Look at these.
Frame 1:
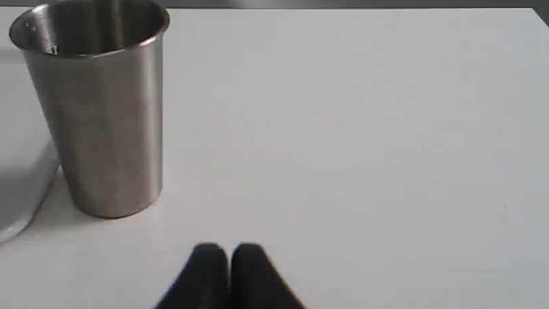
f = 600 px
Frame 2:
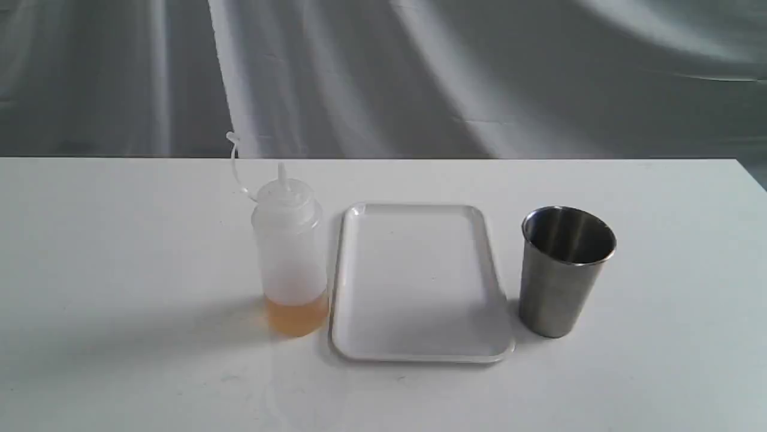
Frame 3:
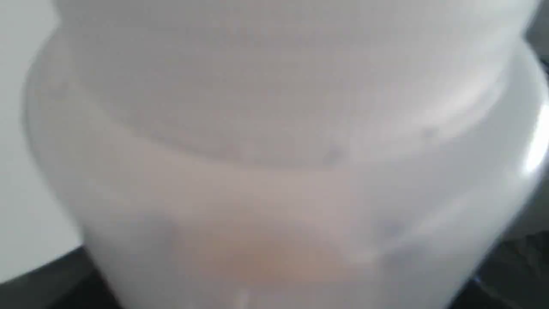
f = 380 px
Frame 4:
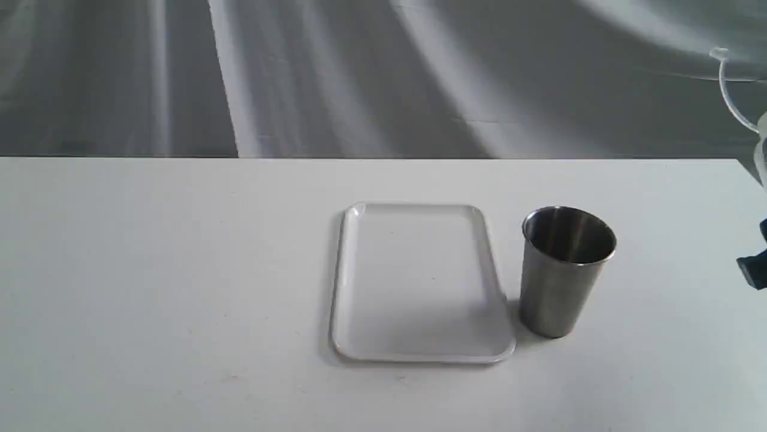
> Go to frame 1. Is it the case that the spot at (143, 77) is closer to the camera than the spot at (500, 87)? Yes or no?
yes
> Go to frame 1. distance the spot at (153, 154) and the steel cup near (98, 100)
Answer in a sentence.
The direct distance between the spot at (153, 154) and the steel cup near (98, 100) works out to 6.3 cm.
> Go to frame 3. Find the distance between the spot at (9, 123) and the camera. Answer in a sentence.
Looking through the camera, the spot at (9, 123) is about 28.6 cm away.
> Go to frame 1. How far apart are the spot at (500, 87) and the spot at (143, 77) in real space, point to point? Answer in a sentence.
The spot at (500, 87) and the spot at (143, 77) sit about 35.2 cm from each other.
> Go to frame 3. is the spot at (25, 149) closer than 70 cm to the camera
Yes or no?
yes
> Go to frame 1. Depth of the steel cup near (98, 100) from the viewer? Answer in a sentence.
The estimated depth of the steel cup near (98, 100) from the camera is 32.3 cm.
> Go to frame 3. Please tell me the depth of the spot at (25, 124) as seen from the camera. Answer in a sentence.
The range from the camera to the spot at (25, 124) is 29.2 cm.
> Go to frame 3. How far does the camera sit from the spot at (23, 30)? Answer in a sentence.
The range from the camera to the spot at (23, 30) is 32.5 cm.
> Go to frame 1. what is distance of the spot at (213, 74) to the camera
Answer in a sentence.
Relative to the camera, the spot at (213, 74) sits at a depth of 55.6 cm.
